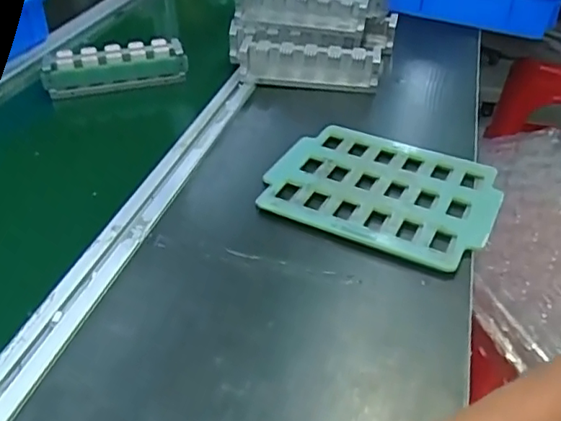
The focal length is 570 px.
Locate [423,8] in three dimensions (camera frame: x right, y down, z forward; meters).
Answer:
(0.247, -0.349, 0.982)

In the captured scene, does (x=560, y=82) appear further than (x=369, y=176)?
Yes

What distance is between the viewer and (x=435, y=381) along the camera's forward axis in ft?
1.353

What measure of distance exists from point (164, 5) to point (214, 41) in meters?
0.175

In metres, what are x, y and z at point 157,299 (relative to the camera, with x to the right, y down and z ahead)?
(-0.104, 0.075, 0.480)

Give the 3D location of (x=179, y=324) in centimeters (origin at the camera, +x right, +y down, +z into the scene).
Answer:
(-8.2, 9.3, 46.1)

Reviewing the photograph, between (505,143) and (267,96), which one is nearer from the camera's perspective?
(267,96)

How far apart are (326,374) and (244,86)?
0.483 meters

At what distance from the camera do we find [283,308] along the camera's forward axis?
18.22 inches

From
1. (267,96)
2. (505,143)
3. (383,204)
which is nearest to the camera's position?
(383,204)

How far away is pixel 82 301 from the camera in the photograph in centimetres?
46.6

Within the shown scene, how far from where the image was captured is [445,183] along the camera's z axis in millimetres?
592

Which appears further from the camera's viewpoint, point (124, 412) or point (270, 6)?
point (270, 6)

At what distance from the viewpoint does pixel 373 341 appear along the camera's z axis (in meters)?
0.444

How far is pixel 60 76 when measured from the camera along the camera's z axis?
0.777m

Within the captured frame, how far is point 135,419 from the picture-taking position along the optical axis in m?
0.387

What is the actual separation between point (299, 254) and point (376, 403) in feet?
0.515

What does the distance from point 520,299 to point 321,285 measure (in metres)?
0.364

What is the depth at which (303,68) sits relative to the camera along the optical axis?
30.99 inches

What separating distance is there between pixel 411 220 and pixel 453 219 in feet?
0.134

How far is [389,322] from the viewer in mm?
460

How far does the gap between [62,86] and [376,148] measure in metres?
0.446

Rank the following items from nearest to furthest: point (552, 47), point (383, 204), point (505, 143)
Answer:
point (383, 204) → point (505, 143) → point (552, 47)
